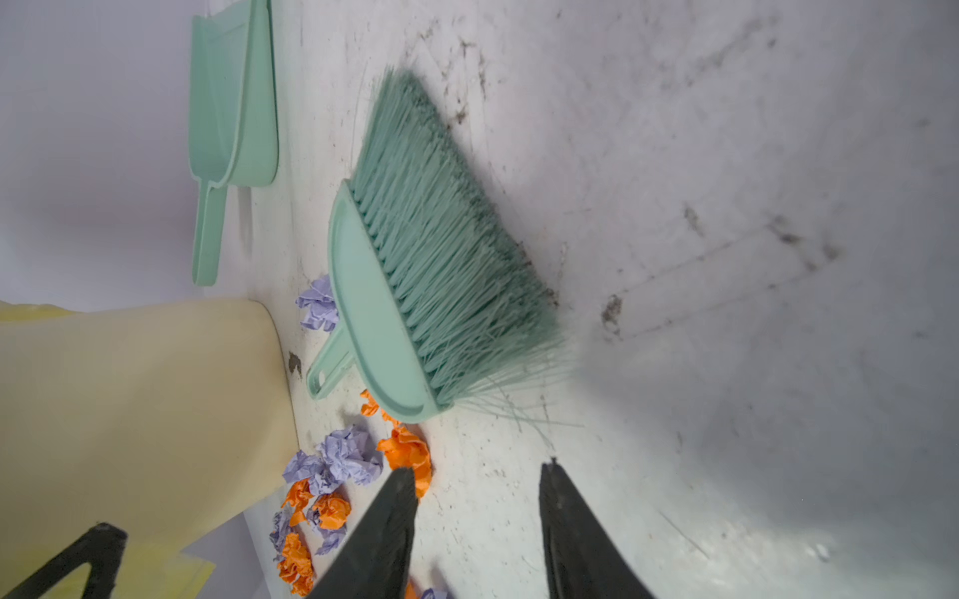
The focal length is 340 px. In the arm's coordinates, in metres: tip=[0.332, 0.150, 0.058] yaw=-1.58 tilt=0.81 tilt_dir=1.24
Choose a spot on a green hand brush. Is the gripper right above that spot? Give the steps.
Green hand brush: at (447, 329)
Going straight down, the gripper lands at: (549, 417)
Error right in the picture ≈ -0.037 m
Error up in the picture ≈ 0.027 m
Picture right, in the arm's axes = (cos(yaw), sin(yaw)) = (cos(-1.58), sin(-1.58)) = (-0.009, -1.000)
Picture up, in the arm's axes = (-sin(yaw), cos(yaw)) = (1.000, -0.009)
Move = error right · picture right + error up · picture up = -0.037 · (-0.009, -1.000) + 0.027 · (1.000, -0.009) = (0.027, 0.037) m
New position = tip + move = (0.332, 0.150) + (0.027, 0.037) = (0.359, 0.187) m
Length of the move = √(0.027² + 0.037²) = 0.046 m
Lined up (within 0.02 m)? 0.046 ≥ 0.02, so no
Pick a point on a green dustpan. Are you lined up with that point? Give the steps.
Green dustpan: at (235, 150)
Going straight down, the gripper lands at: (549, 417)
Error right in the picture ≈ -0.223 m
Error up in the picture ≈ 0.103 m
Picture right, in the arm's axes = (cos(yaw), sin(yaw)) = (cos(-1.58), sin(-1.58)) = (-0.009, -1.000)
Picture up, in the arm's axes = (-sin(yaw), cos(yaw)) = (1.000, -0.009)
Move = error right · picture right + error up · picture up = -0.223 · (-0.009, -1.000) + 0.103 · (1.000, -0.009) = (0.105, 0.222) m
New position = tip + move = (0.332, 0.150) + (0.105, 0.222) = (0.437, 0.372) m
Length of the move = √(0.105² + 0.222²) = 0.246 m
Lined up (within 0.02 m)? 0.246 ≥ 0.02, so no
